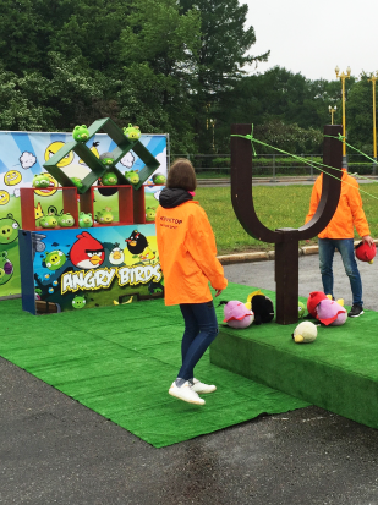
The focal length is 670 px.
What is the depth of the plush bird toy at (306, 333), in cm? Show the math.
Opposite edges: (293, 332), (317, 332)
Actual size ≈ 20.4 cm
Size in pixels = 317 − 293 = 24 px
Depth = focal length × actual size ÷ size in pixels = 670 × 20.4 ÷ 24 = 569.5 cm
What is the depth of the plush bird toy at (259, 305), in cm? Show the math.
Opposite edges: (253, 291), (267, 323)
Actual size ≈ 32.4 cm
Size in pixels = √((267 − 253)² + (323 − 291)²) = 35 px
Depth = focal length × actual size ÷ size in pixels = 670 × 32.4 ÷ 35 = 620.2 cm
